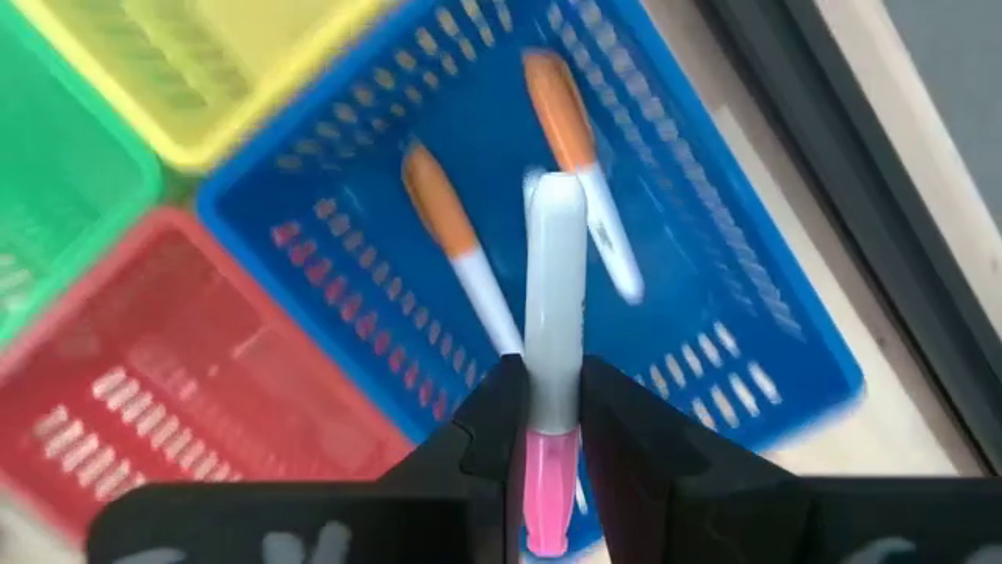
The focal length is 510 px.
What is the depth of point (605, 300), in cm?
18.8
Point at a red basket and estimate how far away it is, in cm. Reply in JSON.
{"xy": [168, 384], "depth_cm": 20.6}
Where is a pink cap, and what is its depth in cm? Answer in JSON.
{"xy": [551, 448], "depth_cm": 10.3}
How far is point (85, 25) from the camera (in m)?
0.120
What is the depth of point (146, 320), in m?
0.183
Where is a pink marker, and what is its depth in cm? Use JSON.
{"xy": [555, 193], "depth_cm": 9.0}
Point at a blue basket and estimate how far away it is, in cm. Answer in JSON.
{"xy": [728, 342], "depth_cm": 18.0}
